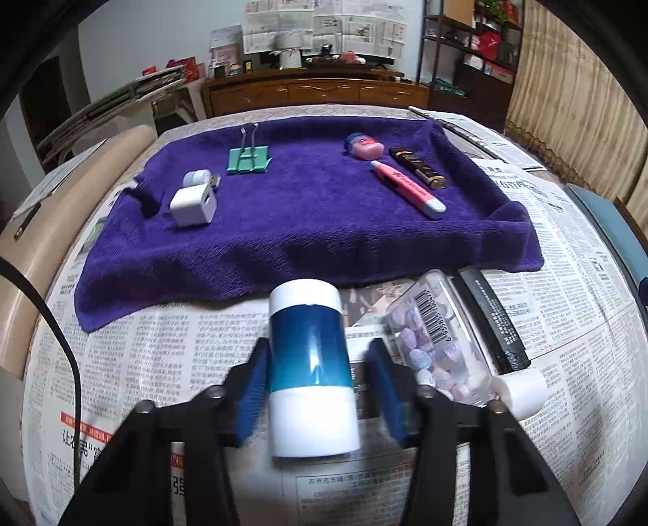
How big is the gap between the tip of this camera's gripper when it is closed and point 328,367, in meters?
0.040

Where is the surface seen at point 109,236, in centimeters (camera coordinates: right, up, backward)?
(-16.2, 3.5, -13.8)

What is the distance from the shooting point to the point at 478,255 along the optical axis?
5.66 inches

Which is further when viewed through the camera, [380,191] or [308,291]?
[380,191]

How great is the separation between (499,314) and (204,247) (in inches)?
6.94

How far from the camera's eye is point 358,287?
0.487ft

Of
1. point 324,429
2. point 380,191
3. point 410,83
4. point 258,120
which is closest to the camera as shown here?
point 324,429

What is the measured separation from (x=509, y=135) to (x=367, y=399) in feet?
10.095

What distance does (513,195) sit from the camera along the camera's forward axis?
0.746 ft

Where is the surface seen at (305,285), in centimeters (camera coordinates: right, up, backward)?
(-0.7, -0.2, -11.0)

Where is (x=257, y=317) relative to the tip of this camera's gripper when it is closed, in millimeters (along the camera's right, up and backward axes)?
(-35, 15, -7)

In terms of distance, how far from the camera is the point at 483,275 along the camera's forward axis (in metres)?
0.143

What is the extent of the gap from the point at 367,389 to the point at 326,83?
207.5 cm

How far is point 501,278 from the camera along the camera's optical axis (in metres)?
0.153

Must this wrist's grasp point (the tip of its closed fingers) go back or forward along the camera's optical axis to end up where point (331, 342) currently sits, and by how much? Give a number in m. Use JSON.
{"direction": "back", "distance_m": 0.033}

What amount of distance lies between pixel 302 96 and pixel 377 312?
2021 mm

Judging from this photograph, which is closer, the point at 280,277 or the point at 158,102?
the point at 280,277

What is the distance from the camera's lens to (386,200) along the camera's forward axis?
0.196 m

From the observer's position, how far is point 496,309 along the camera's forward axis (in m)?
0.126

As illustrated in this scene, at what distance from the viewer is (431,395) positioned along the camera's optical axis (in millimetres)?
72

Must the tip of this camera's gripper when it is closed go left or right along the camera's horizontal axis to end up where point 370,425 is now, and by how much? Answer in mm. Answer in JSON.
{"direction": "right", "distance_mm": 24}

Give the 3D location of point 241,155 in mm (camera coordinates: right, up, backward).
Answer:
(-80, 128, -221)

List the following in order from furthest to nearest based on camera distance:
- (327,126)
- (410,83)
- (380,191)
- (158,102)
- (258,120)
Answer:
(410,83) > (158,102) > (258,120) > (327,126) > (380,191)

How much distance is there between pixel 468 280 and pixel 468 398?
7.8cm

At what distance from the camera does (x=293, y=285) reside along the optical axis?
11.1 cm

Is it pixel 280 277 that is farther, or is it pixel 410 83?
pixel 410 83

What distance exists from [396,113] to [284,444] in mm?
527
